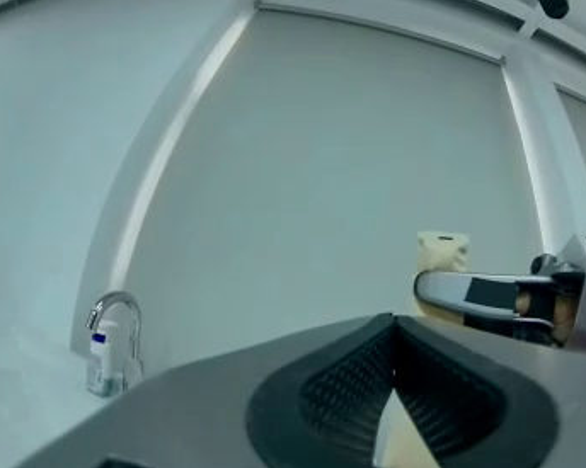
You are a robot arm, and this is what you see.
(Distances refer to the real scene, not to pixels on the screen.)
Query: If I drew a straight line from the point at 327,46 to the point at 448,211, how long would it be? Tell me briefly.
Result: I get 101cm.
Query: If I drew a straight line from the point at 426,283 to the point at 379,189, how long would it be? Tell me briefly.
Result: I get 73cm.
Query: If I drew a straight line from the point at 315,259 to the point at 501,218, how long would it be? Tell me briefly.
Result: I get 75cm.
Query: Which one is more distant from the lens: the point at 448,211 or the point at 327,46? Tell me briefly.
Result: It would be the point at 327,46.
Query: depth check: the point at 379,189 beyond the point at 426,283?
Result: yes
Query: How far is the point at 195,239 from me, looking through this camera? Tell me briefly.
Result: 88cm or so.
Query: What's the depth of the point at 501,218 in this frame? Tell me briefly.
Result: That's 79cm.
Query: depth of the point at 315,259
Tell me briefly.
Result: I'd say 83cm.
